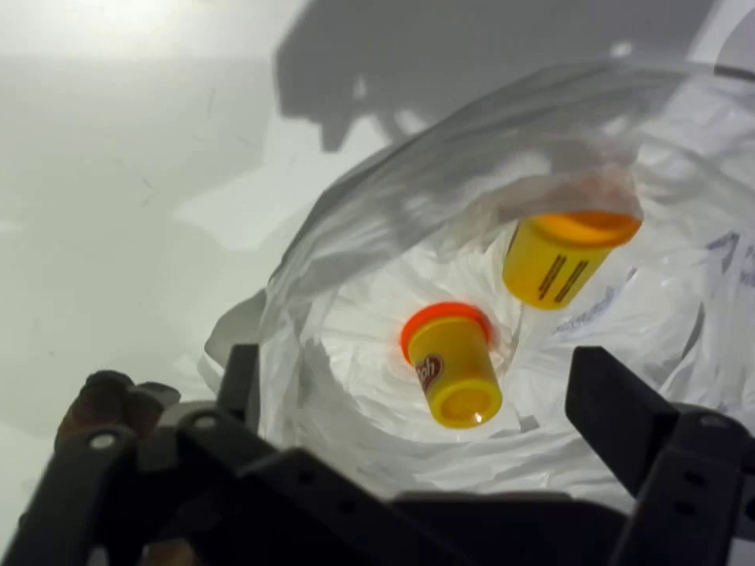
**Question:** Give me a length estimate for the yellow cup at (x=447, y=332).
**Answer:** 6.8 cm

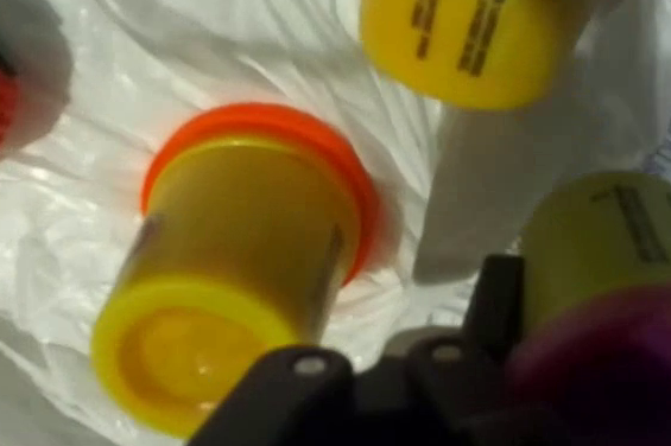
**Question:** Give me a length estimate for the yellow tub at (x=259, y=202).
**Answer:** 6.7 cm

